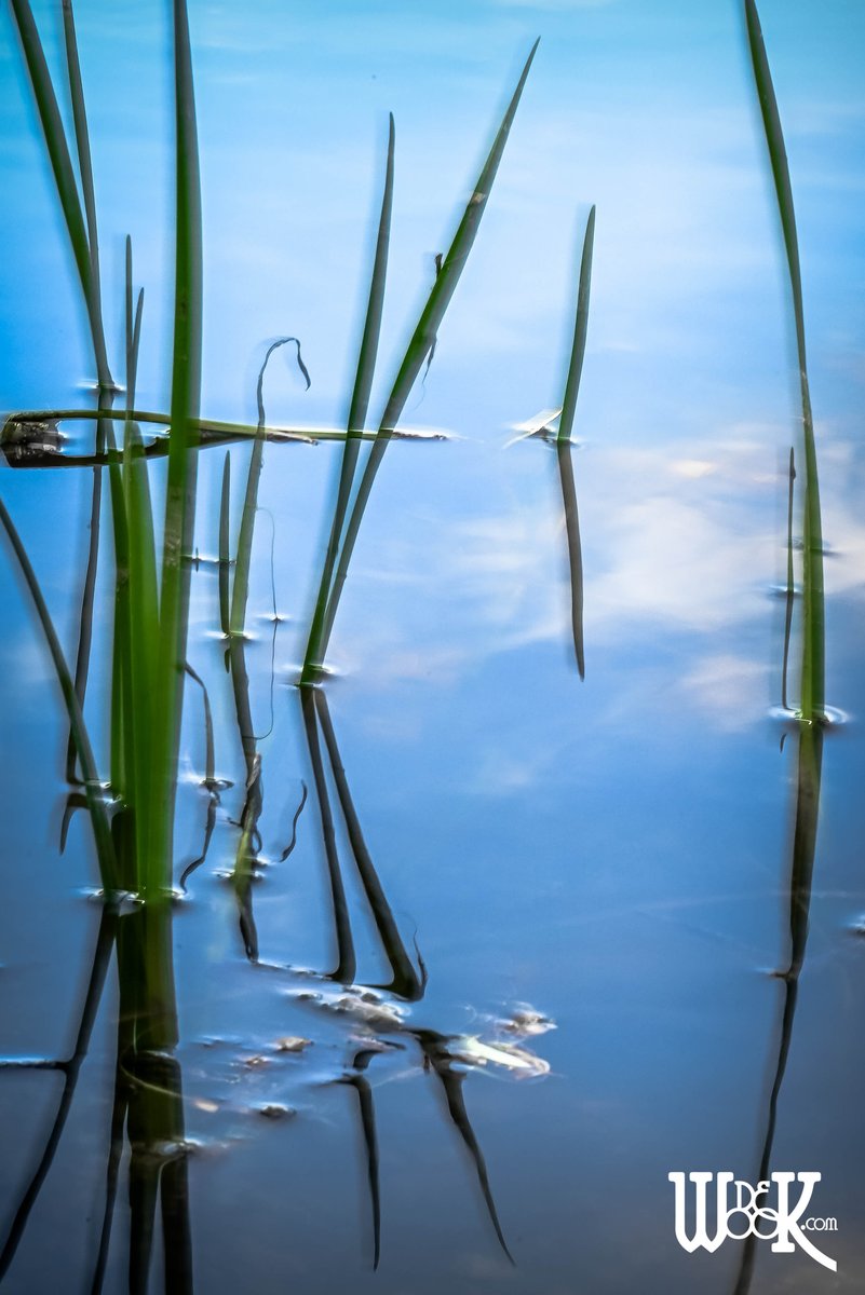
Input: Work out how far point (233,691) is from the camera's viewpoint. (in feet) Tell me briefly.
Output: I'd estimate 4.6 ft.
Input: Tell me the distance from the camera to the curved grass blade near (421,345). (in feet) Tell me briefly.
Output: About 4.3 ft from the camera.
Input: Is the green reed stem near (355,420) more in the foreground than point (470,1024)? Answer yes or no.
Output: no
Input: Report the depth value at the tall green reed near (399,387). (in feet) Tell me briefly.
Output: It's about 4.4 ft away.
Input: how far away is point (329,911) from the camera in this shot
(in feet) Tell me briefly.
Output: Point (329,911) sits about 3.9 ft away.
